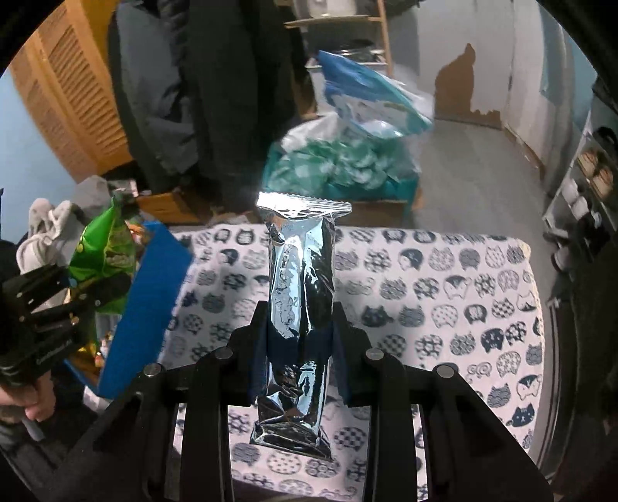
(1) Check: the bench at x=443, y=278 nearer than 0.7 metres to camera? Answer yes or no.
Solution: Yes
(2) The point at x=375, y=255 or the silver packet at x=299, y=293: which one is farther away from the camera?
Solution: Looks like the point at x=375, y=255.
(3) Estimate the real-world distance between the silver packet at x=299, y=293 and the bench at x=443, y=278. Report lengths in m.
Solution: That's roughly 0.307 metres.
(4) Between the point at x=195, y=223 and the point at x=381, y=279, how far is it in m?
Solution: About 0.911 metres, straight-line.
(5) Find the distance between the point at x=177, y=358 and the camera. Report lengths in m.
Solution: Roughly 0.315 metres.
